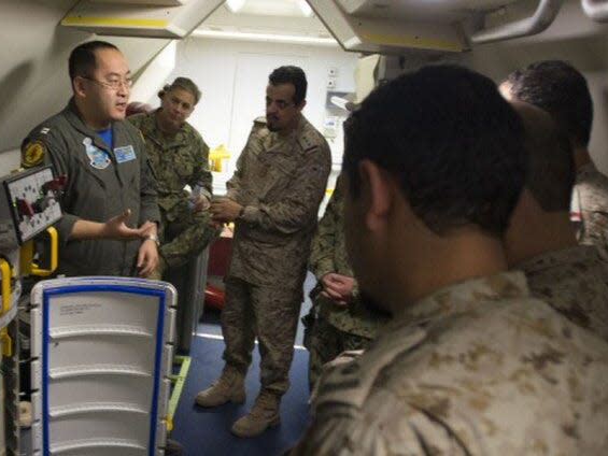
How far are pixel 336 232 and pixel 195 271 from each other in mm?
1245

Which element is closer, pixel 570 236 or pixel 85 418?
pixel 570 236

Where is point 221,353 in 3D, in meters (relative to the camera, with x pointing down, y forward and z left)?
(0.81, 3.64, 0.54)

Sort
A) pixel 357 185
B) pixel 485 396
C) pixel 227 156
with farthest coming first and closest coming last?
pixel 227 156 > pixel 357 185 > pixel 485 396

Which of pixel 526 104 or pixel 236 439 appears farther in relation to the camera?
pixel 236 439

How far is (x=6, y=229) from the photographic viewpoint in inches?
54.2

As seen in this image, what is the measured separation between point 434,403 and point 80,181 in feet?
6.20

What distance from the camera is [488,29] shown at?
7.54 feet

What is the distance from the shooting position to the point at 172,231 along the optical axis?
123 inches

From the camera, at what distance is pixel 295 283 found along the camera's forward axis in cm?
286

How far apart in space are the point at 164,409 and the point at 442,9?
6.41 ft

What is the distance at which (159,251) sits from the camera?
119 inches

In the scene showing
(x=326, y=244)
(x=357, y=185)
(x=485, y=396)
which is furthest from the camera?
(x=326, y=244)

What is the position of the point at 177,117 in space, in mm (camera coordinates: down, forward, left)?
(-584, 2978, 672)

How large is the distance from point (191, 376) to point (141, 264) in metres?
1.18

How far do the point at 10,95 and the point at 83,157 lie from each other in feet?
2.10

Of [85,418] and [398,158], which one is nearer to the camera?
[398,158]

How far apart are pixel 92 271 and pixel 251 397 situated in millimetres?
1285

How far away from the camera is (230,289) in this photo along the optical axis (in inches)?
116

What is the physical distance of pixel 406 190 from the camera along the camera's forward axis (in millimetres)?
749

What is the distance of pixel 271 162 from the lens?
2812mm

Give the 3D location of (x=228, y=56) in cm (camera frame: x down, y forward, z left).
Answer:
(-193, 635, 85)

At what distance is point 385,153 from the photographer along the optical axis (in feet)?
2.48
